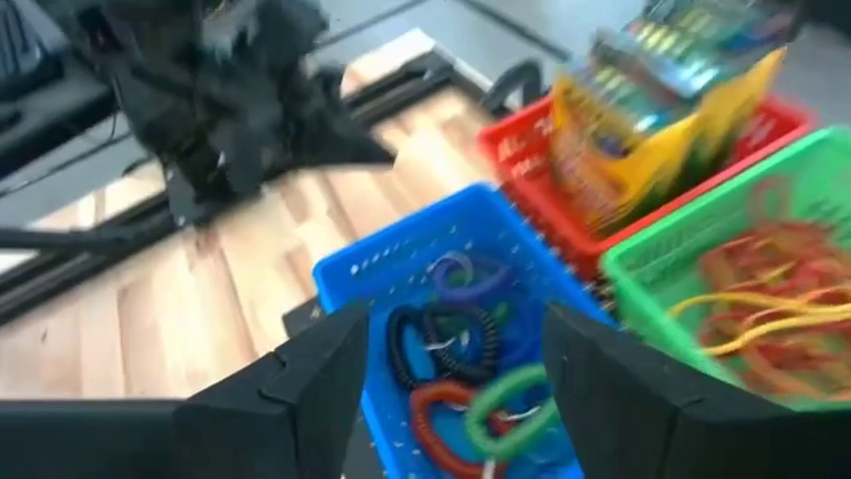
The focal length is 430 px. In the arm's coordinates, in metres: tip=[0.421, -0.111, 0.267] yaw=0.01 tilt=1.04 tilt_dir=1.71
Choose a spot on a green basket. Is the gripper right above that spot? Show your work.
Green basket: pixel (652, 272)
Spot straight below the gripper: (498, 434)
Offset right in the picture ≈ 0.091 m
Offset up in the picture ≈ 0.078 m
Picture right, in the arm's axes = (cos(yaw), sin(yaw)) = (cos(0.01), sin(0.01)) = (1.000, 0.010)
Picture up, in the arm's axes = (-sin(yaw), cos(yaw)) = (-0.010, 1.000)
Move = offset right * picture right + offset up * picture up = 0.091 * (1.000, 0.010) + 0.078 * (-0.010, 1.000) = (0.090, 0.079) m
New position = tip + move = (0.421, -0.111) + (0.090, 0.079) = (0.511, -0.032) m
Length of the move = sqrt(0.090^2 + 0.079^2) = 0.120 m
Lined up (within 0.02 m)? 0.120 >= 0.02, so no
